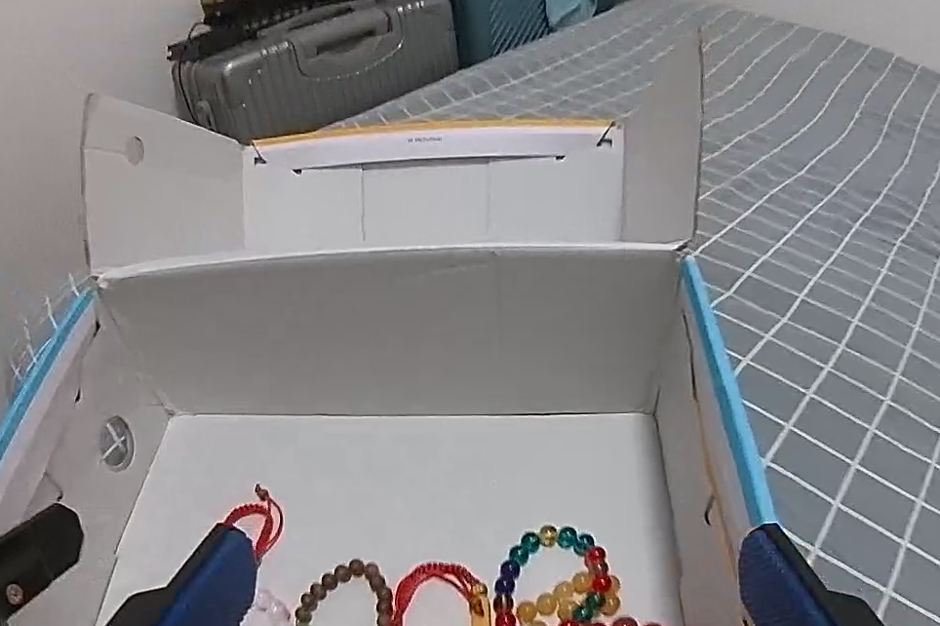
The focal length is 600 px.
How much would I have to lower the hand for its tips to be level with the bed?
6.3in
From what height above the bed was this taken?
10.8in
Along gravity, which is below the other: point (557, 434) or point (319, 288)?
point (557, 434)
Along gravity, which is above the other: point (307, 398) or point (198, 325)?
point (198, 325)
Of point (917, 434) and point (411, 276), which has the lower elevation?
point (917, 434)
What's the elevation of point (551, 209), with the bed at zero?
1.1in
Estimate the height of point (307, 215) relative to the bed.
1.3in
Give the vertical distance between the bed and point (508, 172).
2.1in
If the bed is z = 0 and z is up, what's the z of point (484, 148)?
2.9in
